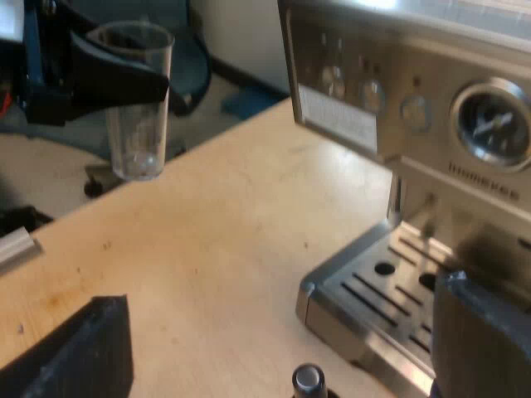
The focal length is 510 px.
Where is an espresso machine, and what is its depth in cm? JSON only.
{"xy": [415, 99], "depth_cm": 25.3}
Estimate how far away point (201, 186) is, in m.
0.703
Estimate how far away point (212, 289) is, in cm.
55.6
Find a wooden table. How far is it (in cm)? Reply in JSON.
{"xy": [207, 249], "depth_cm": 60.5}
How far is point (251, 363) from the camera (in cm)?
47.9
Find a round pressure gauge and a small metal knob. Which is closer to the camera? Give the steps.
Round pressure gauge: pixel (494, 124), depth ≈ 22.6 cm
Small metal knob: pixel (309, 380), depth ≈ 38.1 cm
Comparison: 22.6 < 38.1
Closer: round pressure gauge
